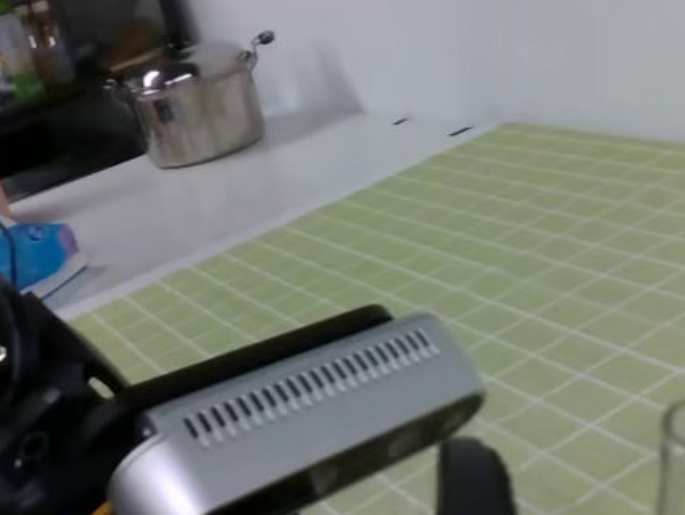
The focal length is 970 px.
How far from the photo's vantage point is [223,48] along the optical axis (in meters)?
1.589

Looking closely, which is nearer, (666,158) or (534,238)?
(534,238)

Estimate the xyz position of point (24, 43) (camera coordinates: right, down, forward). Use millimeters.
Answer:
(-762, -511, 2350)

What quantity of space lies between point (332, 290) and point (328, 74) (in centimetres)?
81.8

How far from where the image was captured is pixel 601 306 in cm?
73.3

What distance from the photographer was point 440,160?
1.175 meters

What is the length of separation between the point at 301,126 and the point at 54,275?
575 mm

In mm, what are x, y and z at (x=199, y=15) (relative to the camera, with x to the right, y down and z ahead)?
(-288, -488, 1986)

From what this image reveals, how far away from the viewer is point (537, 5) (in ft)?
3.760

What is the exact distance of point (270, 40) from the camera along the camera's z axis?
5.612 ft

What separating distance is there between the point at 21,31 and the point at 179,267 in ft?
5.006

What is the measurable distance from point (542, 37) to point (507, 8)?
2.53 inches

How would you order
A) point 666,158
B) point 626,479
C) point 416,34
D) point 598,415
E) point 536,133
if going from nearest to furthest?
point 626,479
point 598,415
point 666,158
point 536,133
point 416,34

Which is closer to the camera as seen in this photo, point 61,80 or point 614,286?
point 614,286

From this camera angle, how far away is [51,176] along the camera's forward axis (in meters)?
2.204

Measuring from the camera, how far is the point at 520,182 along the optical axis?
3.378ft

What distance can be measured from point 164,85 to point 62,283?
0.498 metres

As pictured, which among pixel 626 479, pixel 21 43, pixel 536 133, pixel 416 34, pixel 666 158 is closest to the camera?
pixel 626 479

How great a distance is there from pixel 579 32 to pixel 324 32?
1.881 ft

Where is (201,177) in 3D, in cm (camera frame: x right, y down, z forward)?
(-21.0, -11.8, 144.3)

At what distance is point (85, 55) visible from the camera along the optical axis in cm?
253.9

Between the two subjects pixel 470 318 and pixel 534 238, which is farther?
pixel 534 238

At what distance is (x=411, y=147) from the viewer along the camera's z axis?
1.321 m
